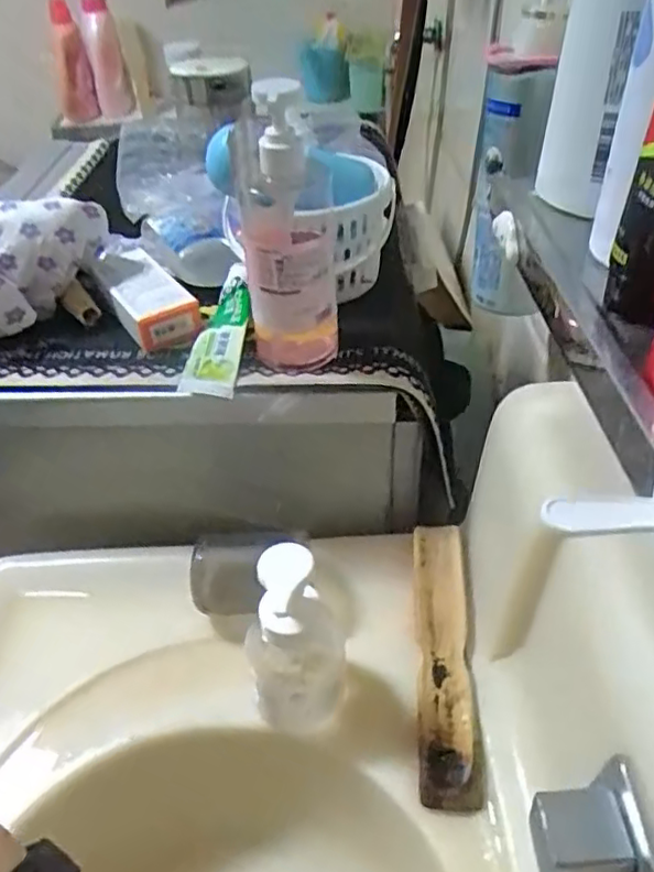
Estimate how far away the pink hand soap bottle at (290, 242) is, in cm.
48.0
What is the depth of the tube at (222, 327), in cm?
56.1
